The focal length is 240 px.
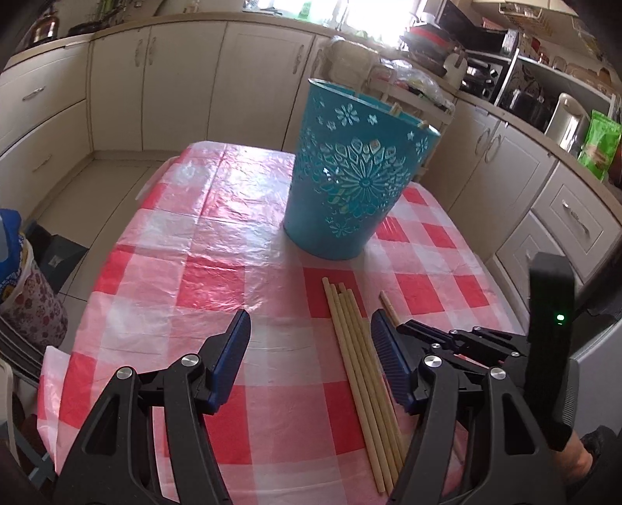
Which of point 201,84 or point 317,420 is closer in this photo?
point 317,420

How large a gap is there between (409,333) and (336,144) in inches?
6.66

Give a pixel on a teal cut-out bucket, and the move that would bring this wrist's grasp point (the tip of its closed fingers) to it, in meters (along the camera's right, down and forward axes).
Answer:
[350,187], offset (0.033, -0.087, 0.054)

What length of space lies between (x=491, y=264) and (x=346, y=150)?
2.796 ft

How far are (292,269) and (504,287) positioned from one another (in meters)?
0.817

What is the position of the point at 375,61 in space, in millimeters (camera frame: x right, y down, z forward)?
(247, -718, 660)

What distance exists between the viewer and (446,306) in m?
0.251

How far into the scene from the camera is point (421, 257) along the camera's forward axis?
0.306 meters

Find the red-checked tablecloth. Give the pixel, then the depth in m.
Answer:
[218, 272], 0.200 m

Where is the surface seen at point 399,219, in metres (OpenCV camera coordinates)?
(0.143, -0.053, 0.358)

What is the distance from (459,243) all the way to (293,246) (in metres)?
0.306

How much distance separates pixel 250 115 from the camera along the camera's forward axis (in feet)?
3.060

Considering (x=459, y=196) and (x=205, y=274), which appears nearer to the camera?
(x=205, y=274)

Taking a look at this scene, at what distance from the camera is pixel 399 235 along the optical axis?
0.325 m

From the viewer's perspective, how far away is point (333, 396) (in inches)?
5.95

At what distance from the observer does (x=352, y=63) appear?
2.223 feet

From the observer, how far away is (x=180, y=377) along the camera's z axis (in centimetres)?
6.4

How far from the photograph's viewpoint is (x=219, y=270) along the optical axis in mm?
202

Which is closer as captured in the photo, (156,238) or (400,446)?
(400,446)
